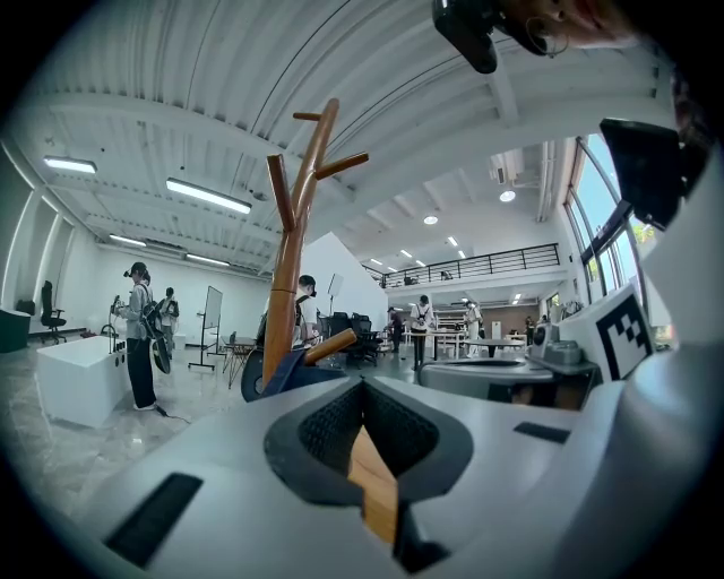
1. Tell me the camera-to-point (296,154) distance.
Roughly 1.52 m.
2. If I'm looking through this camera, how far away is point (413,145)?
Estimated at 1.39 m.
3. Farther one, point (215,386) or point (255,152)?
Probably point (215,386).
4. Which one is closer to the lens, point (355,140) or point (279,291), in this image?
Closer: point (279,291)
